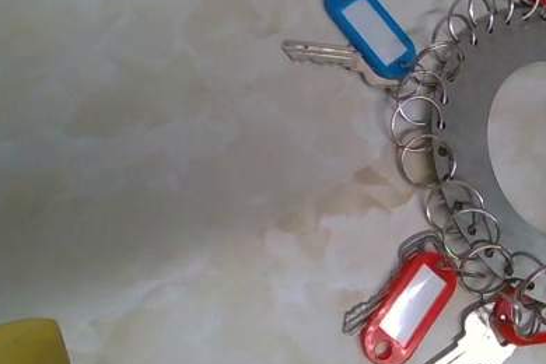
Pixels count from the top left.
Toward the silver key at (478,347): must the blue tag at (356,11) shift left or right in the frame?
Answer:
right
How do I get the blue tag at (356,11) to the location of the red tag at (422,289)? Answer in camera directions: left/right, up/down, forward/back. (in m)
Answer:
right: 0.025; down: 0.112; back: 0.017
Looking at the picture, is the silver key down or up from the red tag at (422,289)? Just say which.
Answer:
down
